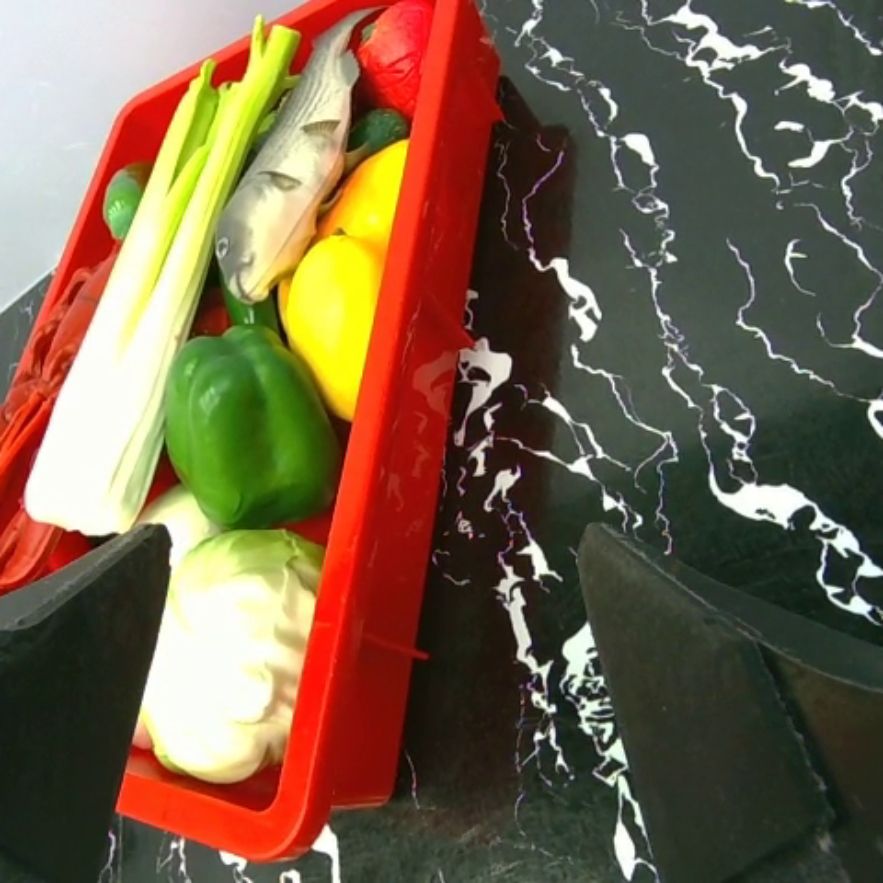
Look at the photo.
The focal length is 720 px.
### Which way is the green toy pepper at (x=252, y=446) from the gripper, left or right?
Left.

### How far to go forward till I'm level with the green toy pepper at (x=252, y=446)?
11.7 centimeters.

